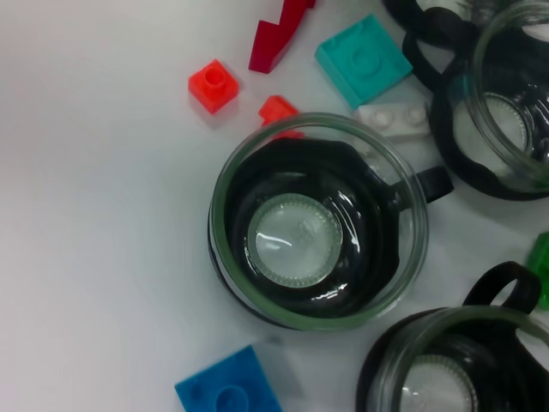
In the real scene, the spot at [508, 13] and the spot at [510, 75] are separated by 34 millimeters, point to point.
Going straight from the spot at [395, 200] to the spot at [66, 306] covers 131 millimeters.
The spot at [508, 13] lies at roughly 212 millimeters from the camera.
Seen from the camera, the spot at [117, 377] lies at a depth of 196 millimeters.
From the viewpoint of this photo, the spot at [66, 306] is 199 millimeters away.
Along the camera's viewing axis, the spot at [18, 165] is 209 millimeters out.
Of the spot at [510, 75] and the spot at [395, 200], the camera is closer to the spot at [395, 200].
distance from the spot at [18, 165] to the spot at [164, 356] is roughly 96 millimeters
